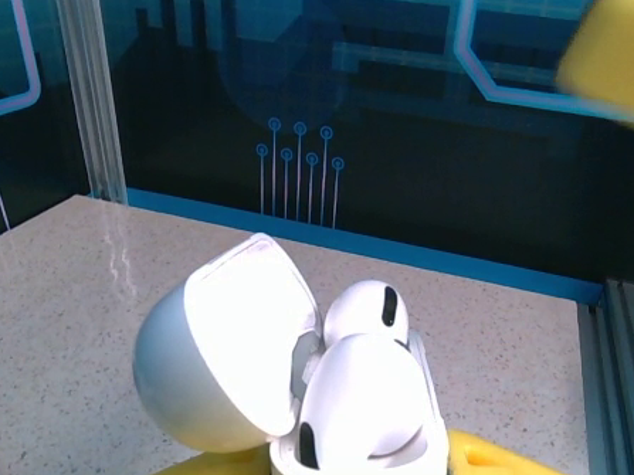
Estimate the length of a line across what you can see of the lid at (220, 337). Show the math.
Physical span: about 2.0 cm
Edge pixels: (187, 280), (279, 436)
Span in the image = sqrt((279 - 187)^2 + (436 - 280)^2) = 181 px
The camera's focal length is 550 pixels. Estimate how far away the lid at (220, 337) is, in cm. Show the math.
Distance = focal length * physical span / span in the image = 550 * 2.0 / 181 = 6.1 cm
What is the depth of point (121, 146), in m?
0.826
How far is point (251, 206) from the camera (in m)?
0.810
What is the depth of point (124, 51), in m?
0.751
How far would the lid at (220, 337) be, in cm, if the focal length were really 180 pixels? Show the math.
Distance = focal length * physical span / span in the image = 180 * 2.0 / 181 = 2.0 cm
